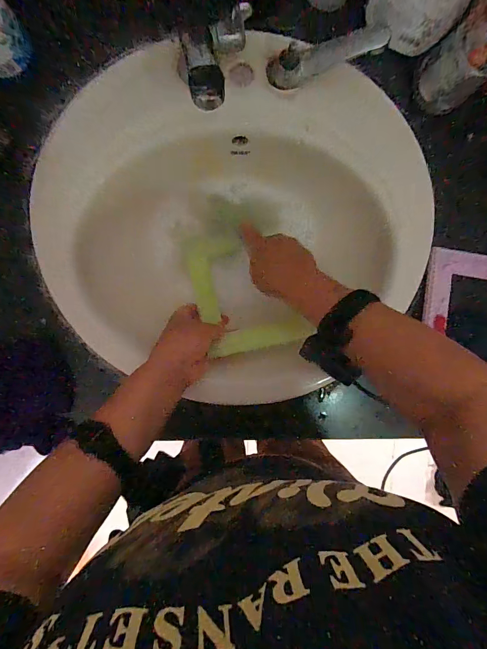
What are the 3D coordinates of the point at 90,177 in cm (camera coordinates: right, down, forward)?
(-18.6, -17.8, 41.4)

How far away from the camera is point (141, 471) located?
1.132 ft

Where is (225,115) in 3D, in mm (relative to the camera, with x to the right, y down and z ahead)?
(-23, -271, 443)

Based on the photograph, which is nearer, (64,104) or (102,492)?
(102,492)

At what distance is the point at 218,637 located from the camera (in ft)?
0.525

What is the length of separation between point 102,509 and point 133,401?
0.327 ft

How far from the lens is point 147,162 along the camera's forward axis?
44.6 cm

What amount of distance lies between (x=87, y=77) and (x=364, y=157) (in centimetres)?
34.0

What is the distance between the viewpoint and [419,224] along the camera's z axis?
444mm

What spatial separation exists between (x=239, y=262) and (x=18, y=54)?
0.336m

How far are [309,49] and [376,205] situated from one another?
194 mm

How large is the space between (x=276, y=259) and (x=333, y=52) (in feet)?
0.780

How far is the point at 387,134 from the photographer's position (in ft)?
1.388

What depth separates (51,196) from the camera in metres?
0.409

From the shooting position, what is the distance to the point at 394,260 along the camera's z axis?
458 mm

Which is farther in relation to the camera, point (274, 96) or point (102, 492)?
point (274, 96)

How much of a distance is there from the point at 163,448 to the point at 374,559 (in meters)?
0.250

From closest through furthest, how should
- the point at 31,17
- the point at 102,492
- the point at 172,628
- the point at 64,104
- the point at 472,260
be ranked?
the point at 172,628, the point at 102,492, the point at 31,17, the point at 64,104, the point at 472,260

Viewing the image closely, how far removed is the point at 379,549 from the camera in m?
0.175

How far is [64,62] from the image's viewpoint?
373 millimetres

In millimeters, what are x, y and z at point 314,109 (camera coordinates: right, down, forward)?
(86, -264, 419)

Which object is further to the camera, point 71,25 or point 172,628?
point 71,25

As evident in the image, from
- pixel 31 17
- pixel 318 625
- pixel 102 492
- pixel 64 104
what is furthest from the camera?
pixel 64 104
